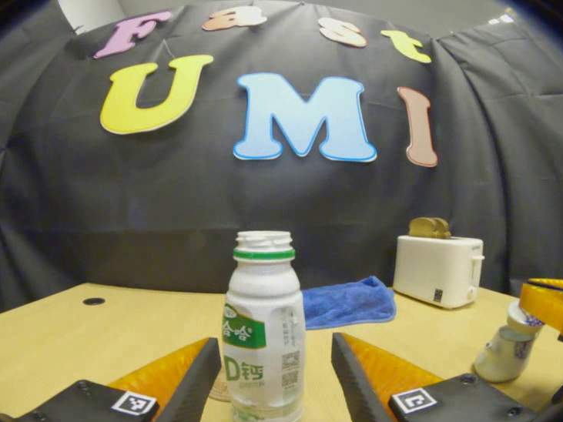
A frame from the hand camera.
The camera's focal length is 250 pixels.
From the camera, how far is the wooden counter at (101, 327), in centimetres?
31.9 centimetres

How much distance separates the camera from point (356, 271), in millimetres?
605 millimetres

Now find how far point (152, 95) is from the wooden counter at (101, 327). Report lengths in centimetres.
67.1 centimetres

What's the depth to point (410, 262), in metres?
0.547 metres

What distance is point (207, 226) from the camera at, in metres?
0.566 metres

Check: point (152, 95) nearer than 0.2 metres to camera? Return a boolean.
False

